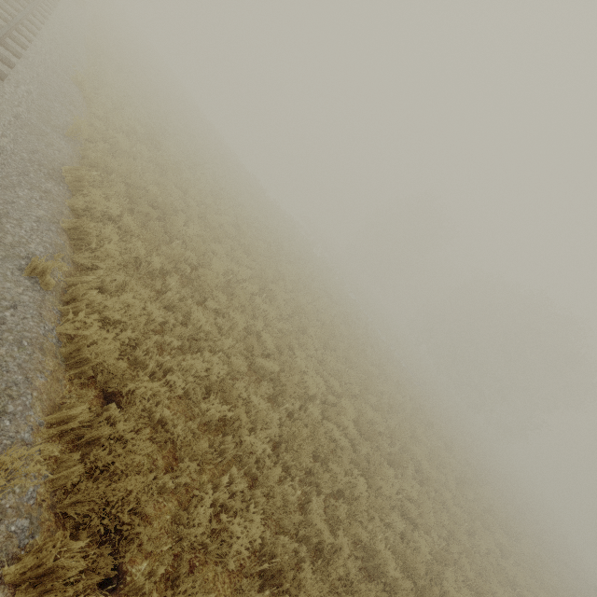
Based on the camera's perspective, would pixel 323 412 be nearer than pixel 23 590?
No

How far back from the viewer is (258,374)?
317 inches

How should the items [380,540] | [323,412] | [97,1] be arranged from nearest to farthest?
[380,540]
[323,412]
[97,1]

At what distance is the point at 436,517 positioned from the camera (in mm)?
9969

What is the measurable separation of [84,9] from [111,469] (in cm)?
3034

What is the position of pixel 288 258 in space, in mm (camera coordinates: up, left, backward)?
(2662, 658, -20047)

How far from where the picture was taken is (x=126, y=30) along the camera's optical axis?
3216cm

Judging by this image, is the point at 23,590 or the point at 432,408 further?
the point at 432,408

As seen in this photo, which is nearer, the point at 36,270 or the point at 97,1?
the point at 36,270

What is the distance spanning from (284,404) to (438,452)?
39.8ft

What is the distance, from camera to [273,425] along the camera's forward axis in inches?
266

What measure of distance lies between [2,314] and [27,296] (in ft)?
1.52

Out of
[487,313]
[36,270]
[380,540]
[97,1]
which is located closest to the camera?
[36,270]

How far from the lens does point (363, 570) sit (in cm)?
620
